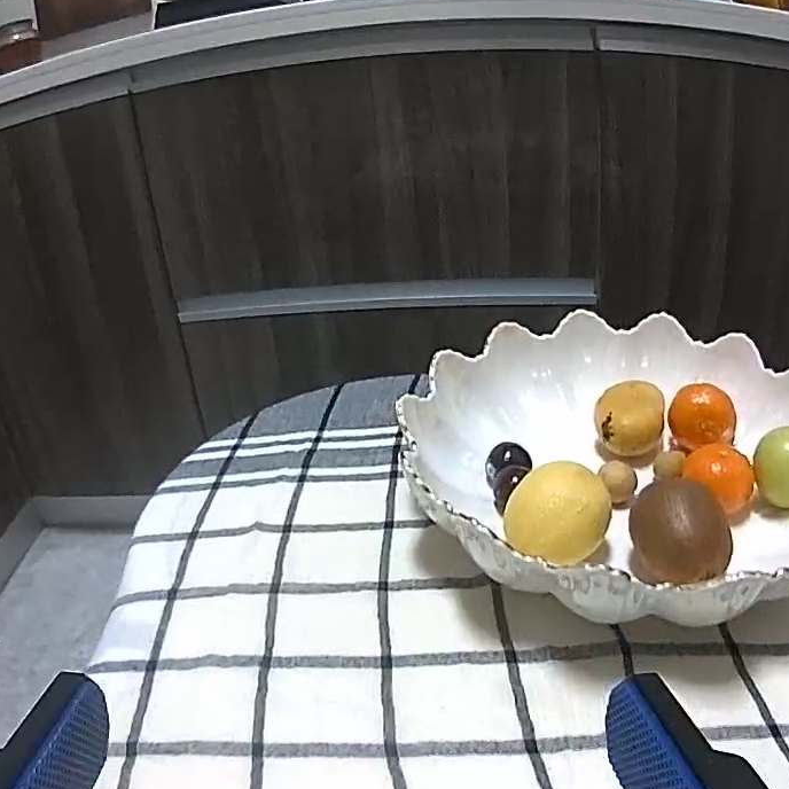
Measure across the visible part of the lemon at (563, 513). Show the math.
Real span ≈ 5.3 cm
Endpoints: (511, 495), (607, 528)
Span in the image = √((607 − 511)² + (528 − 495)²) = 102 px
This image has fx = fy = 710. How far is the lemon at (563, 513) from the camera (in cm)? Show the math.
Distance from the camera = focal length × real span / span in the image = 710 × 5.3 / 102 = 36.9 cm
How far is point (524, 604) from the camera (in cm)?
36.5
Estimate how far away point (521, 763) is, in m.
0.287
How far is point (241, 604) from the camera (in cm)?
38.6
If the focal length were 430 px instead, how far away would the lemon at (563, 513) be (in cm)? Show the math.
Distance from the camera = focal length × real span / span in the image = 430 × 5.3 / 102 = 22.3 cm
